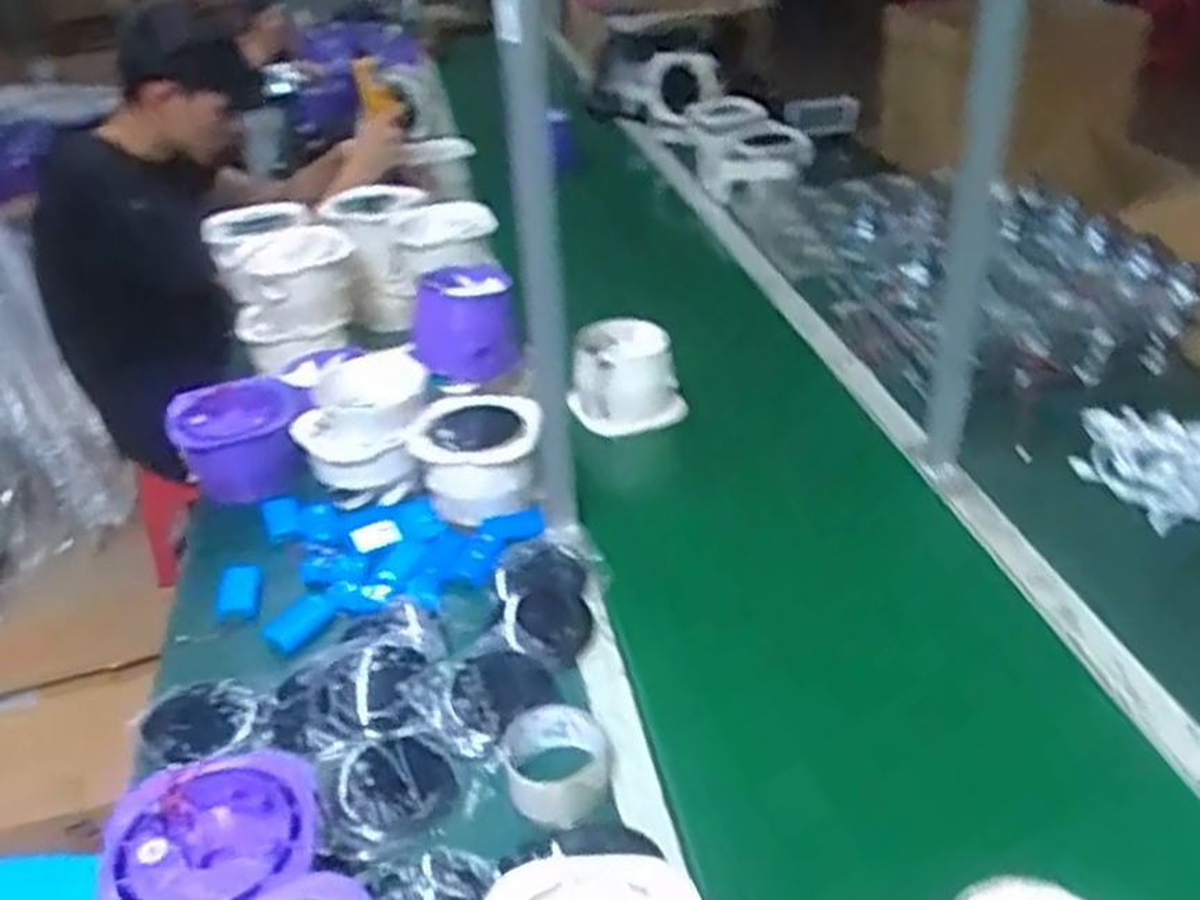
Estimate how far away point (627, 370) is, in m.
1.320
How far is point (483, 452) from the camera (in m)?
1.113
